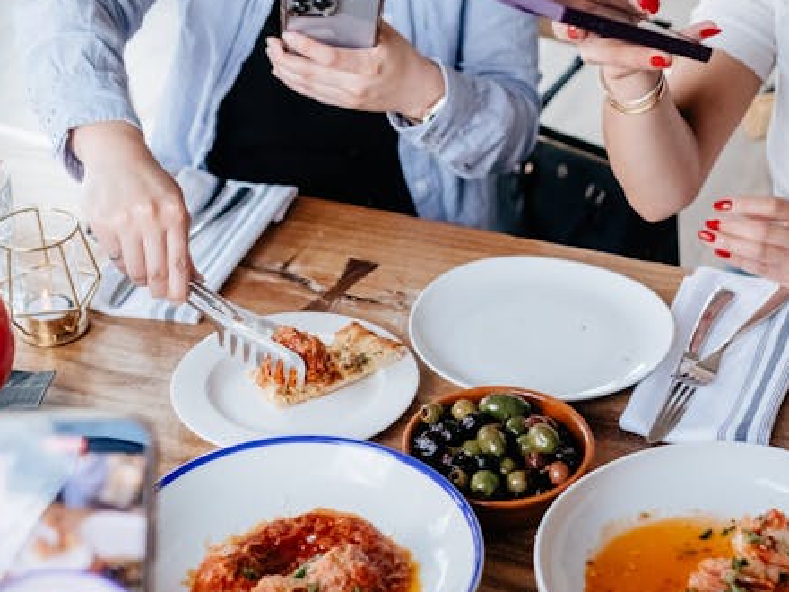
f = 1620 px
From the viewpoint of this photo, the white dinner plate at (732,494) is 105 cm away.
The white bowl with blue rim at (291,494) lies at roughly 105 cm from the camera.
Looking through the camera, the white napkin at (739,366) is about 117 cm away.
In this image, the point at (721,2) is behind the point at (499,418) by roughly 30 cm.
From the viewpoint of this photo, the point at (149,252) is 118 cm away.
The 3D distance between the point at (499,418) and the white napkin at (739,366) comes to 21 cm.
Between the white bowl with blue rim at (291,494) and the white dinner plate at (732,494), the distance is 29 cm.
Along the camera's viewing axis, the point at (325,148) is 155 cm out.
